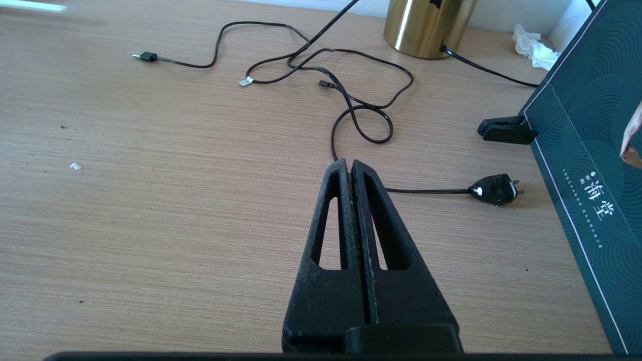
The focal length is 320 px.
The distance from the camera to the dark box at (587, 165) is 298 mm.
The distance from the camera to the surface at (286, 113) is 383 mm.
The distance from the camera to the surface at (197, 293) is 253 mm.
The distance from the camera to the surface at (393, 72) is 449 mm.
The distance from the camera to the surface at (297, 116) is 381 mm.
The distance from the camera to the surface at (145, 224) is 286 mm.
